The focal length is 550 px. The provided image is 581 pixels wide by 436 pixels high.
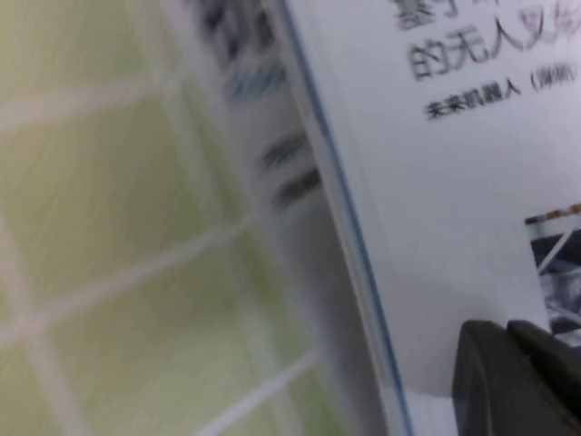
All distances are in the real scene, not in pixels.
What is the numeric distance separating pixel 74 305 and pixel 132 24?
93 millimetres

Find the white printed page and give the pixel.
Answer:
[436,181]

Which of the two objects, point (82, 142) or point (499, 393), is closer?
point (499, 393)

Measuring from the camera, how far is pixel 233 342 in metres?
0.174

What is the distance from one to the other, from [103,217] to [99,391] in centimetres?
4.9

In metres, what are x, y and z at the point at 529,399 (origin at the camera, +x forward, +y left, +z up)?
(0.081, -0.035, -0.025)

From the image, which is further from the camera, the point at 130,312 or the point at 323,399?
the point at 323,399

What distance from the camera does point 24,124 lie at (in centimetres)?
15.7

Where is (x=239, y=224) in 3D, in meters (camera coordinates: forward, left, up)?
(0.184, 0.016, 0.000)

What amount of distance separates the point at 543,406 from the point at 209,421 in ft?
0.356

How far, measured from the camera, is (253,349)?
0.176 metres

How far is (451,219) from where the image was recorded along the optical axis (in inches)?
4.64

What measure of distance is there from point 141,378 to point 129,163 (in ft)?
0.212

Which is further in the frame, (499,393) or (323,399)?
(323,399)

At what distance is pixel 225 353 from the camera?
17.1 cm

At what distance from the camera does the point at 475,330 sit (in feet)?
0.349

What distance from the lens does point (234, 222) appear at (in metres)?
0.184

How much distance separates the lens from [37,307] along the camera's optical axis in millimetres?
148
